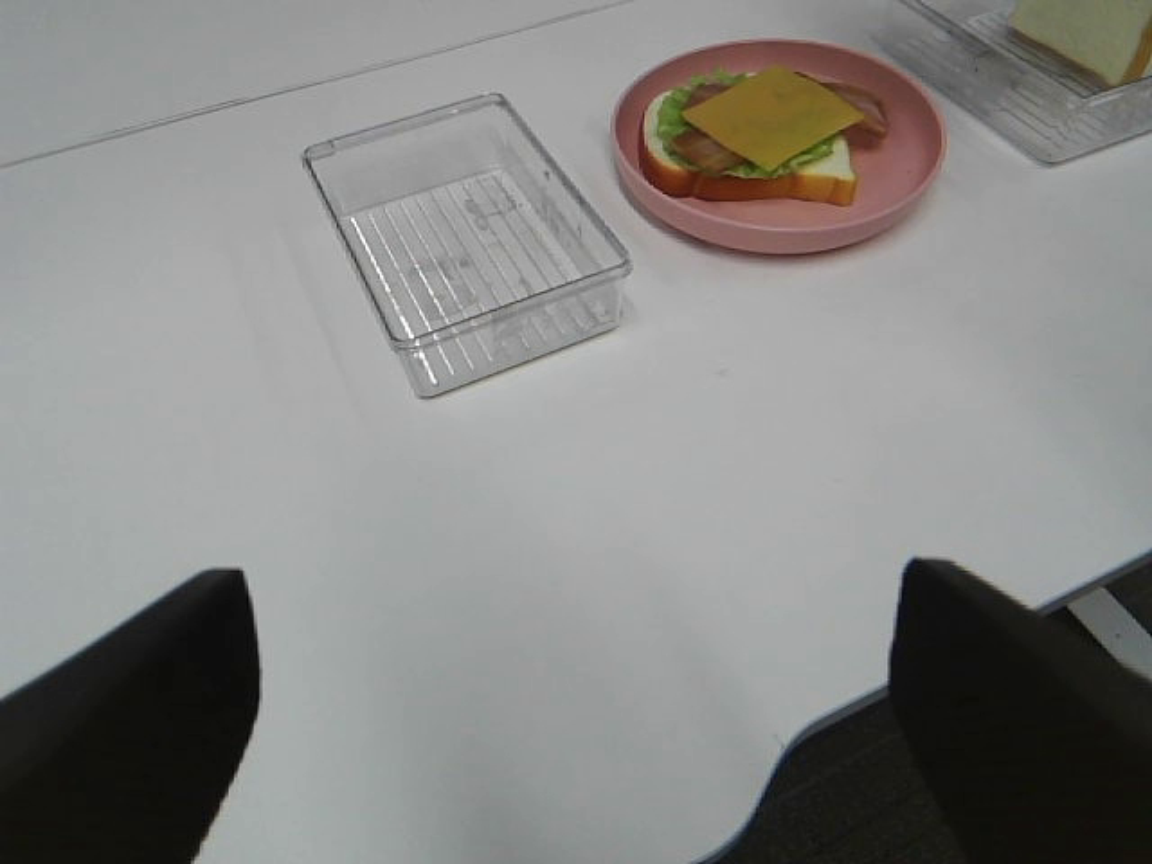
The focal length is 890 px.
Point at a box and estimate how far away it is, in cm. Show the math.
Position in the image: (490, 269)
Edge pixels: (364, 283), (570, 185)
Apparent span = √((570 - 364)² + (283 - 185)²) = 228 px
Actual span ≈ 13.6 cm
Depth = focal length × actual span / apparent span = 890 × 13.6 / 228 = 53.1 cm
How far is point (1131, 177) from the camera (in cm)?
57.0
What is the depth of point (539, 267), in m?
0.537
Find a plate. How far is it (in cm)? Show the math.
Position in the image: (897, 170)
Edge pixels: (614, 146), (945, 146)
Apparent span = 945 - 614 = 331 px
Actual span ≈ 20.5 cm
Depth = focal length × actual span / apparent span = 890 × 20.5 / 331 = 55.1 cm
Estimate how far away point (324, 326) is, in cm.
51.2
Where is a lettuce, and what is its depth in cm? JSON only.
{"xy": [670, 116], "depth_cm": 58.5}
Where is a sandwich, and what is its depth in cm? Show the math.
Position in the image: (726, 135)
Edge pixels: (644, 129), (878, 138)
Apparent span = √((878 - 644)² + (138 - 129)²) = 234 px
Actual span ≈ 15.4 cm
Depth = focal length × actual span / apparent span = 890 × 15.4 / 234 = 58.6 cm
